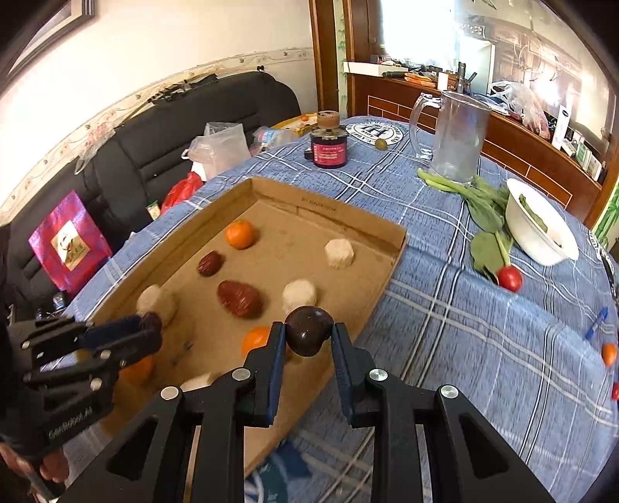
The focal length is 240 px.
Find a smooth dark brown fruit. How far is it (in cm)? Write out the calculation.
Pixel: (239, 299)
Edge pixels: (236, 315), (243, 283)
Size in the image = sqrt((243 - 236)^2 + (315 - 283)^2) = 33 px
Physical size ≈ 2.7 cm
Depth = focal length * physical size / size in the image = 240 * 2.7 / 33 = 19.6 cm
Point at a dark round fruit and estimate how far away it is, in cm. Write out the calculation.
Pixel: (308, 324)
Edge pixels: (291, 348), (321, 309)
Size in the image = sqrt((321 - 291)^2 + (348 - 309)^2) = 49 px
Physical size ≈ 2.6 cm
Depth = focal length * physical size / size in the image = 240 * 2.6 / 49 = 12.7 cm
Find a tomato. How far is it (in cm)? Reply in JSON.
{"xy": [510, 278], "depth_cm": 17.7}
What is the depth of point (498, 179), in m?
0.314
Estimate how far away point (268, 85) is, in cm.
93.1
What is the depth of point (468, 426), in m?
0.047
